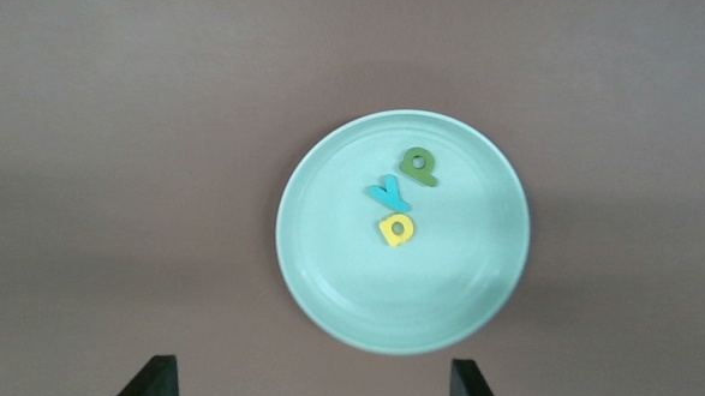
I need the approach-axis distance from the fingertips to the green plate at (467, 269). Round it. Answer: 23 cm.
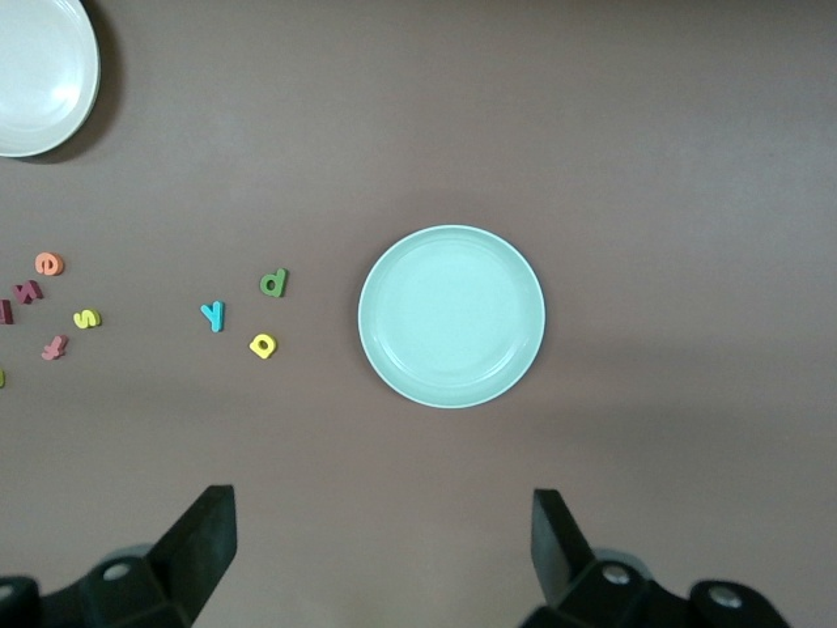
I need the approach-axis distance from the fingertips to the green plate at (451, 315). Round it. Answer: 40 cm.
